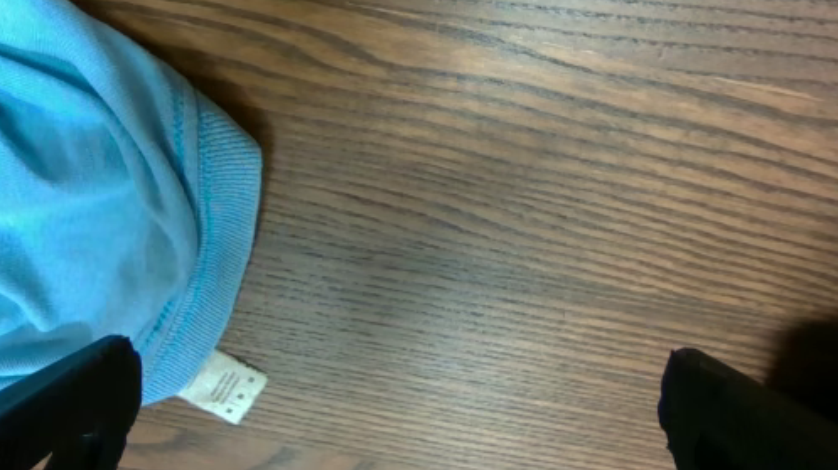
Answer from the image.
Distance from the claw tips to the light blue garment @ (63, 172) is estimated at 13 centimeters.
